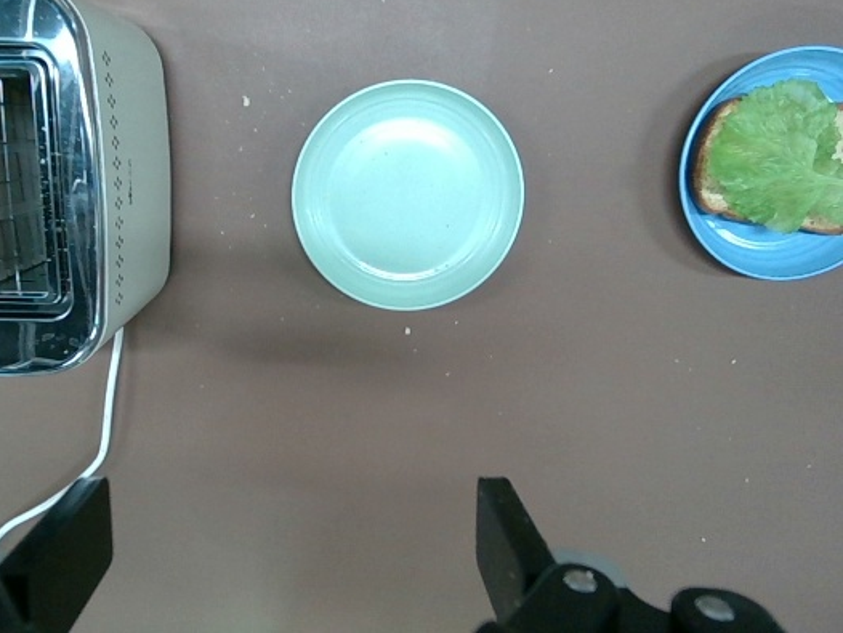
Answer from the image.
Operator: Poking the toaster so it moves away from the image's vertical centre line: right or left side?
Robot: Right
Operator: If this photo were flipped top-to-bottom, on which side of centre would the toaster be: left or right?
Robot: Left
